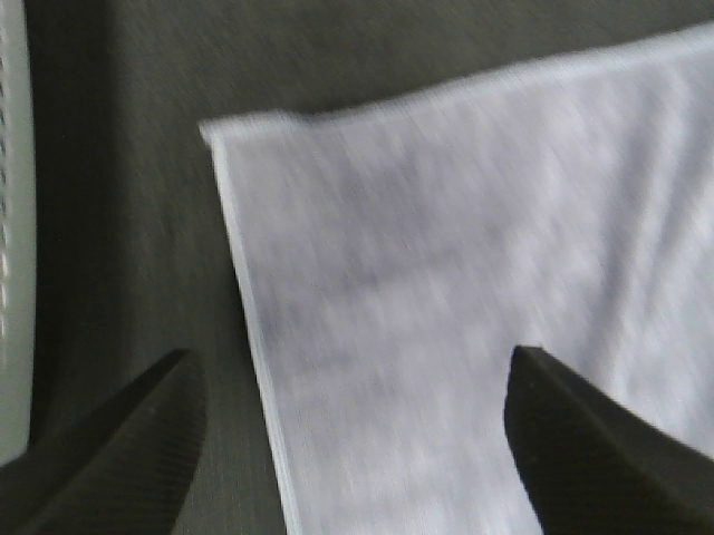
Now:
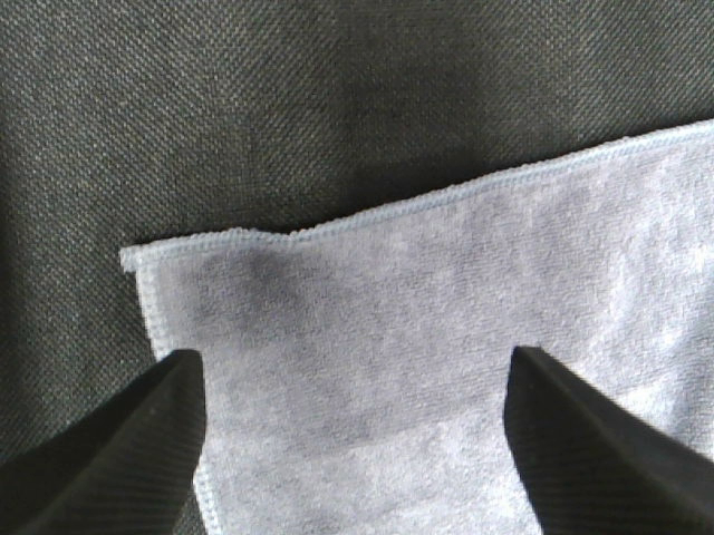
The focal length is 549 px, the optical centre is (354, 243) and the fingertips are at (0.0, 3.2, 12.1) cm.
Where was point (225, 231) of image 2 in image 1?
[270, 110]
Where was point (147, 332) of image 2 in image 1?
[219, 193]
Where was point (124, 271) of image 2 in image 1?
[201, 137]
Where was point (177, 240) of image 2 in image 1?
[237, 115]
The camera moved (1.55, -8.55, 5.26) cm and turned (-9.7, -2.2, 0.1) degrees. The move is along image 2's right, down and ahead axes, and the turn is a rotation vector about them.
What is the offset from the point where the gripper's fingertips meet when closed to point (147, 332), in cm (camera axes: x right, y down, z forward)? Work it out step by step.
In image 1: (219, 193)
Lens distortion: small
Without the rotation = (219, 193) rotated by (9.7, 2.2, -0.1) degrees = (237, 98)
Parallax in y = 98 − 332 = -234 px
Pixels from centre = 98 − 243 = -145 px
Depth = (focal length × move down − pixels from centre × move ahead) ÷ parallax = (549 × (-8.55) − (-145) × 5.26) ÷ (-234) = (-4693.95 − (-762.7)) ÷ (-234) = -3931.25 ÷ (-234) = 16.8 cm
Right of the camera = (x − centre x) × depth ÷ focal length = (147 − 354) × 16.8 ÷ 549 = -6.3 cm
Down from the camera = (y − centre y) × depth ÷ focal length = (332 − 243) × 16.8 ÷ 549 = 2.7 cm
Offset = (right, down, depth) − fingertips = (-6.3, 2.7, 16.8) − (0.0, 3.2, 12.1) = (-6.3, -0.5, 4.7) cm
Would closing now pinch that exact spot? no
